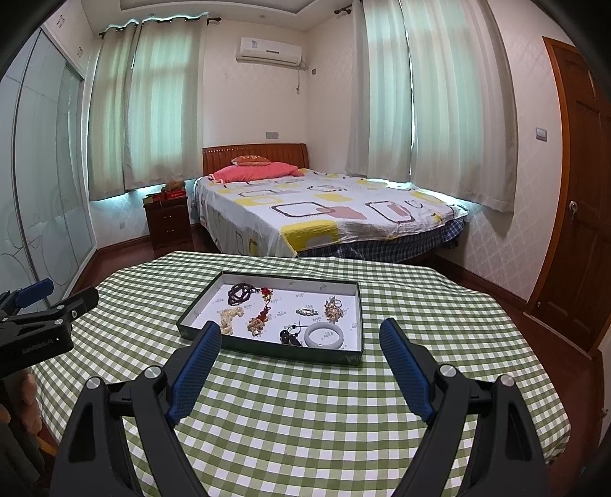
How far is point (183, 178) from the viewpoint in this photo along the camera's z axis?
222.4 cm

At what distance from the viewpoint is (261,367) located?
0.35 m

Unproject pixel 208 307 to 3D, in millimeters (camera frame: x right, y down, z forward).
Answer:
(-198, 99, 481)

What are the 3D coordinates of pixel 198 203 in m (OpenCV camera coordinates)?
(-1.020, -0.596, 2.158)

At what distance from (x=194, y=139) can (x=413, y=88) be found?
2.20m

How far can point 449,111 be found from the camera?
115.1cm

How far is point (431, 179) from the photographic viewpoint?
150.7 centimetres

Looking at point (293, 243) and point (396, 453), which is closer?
point (396, 453)

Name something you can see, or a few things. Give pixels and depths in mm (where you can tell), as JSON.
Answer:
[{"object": "red-and-gold charm", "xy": [260, 319], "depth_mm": 451}, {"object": "dark bead bracelet", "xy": [240, 292]}, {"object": "pale jade bangle", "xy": [325, 336]}, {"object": "wooden door", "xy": [580, 229]}, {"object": "dark green tray", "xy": [267, 346], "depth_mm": 353}, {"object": "round table", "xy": [305, 420], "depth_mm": 259}]

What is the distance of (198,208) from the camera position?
7.154 ft

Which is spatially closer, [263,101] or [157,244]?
[157,244]

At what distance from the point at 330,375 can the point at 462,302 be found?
1.316ft

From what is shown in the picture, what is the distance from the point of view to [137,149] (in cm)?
177.9

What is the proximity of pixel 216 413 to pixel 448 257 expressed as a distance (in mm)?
1893

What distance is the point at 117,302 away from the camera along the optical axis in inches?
18.75

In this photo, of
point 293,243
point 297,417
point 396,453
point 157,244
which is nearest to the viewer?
point 396,453

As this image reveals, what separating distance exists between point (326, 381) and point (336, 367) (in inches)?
1.31

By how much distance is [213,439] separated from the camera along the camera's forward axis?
0.729ft
